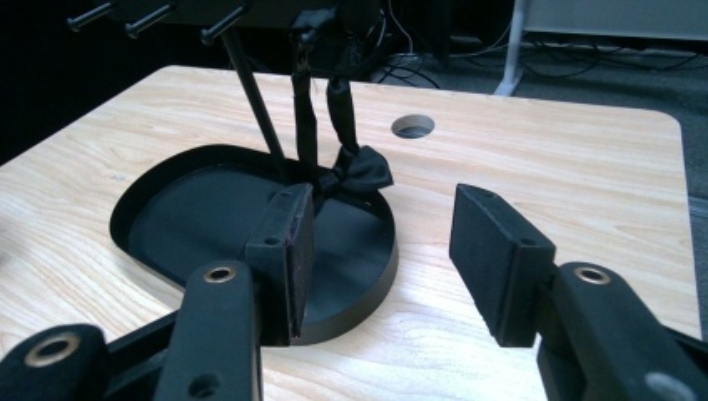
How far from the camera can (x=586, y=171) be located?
0.325 meters

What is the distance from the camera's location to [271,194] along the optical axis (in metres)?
0.371

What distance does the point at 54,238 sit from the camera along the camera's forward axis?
0.390 m

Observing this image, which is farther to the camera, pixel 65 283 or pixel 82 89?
pixel 82 89

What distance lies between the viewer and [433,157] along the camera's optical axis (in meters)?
0.375

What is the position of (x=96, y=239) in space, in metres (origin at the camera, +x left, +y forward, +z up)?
(0.268, 0.376, -0.041)

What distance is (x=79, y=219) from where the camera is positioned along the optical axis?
40.5 cm

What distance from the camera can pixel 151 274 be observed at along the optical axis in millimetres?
327

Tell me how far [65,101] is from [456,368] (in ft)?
4.514

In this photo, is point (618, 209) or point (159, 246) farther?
point (159, 246)

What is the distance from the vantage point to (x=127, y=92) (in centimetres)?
64.0

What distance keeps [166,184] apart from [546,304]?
42.7 centimetres

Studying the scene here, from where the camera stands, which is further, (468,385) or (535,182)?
(535,182)

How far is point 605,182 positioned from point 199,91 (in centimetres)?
57.1

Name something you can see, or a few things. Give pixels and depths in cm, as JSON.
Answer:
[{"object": "tray", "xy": [192, 218], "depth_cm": 36.8}]

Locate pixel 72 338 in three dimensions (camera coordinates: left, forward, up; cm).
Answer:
(4.3, 5.5, -2.1)

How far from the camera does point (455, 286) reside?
0.268 meters

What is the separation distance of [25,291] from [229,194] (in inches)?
8.09
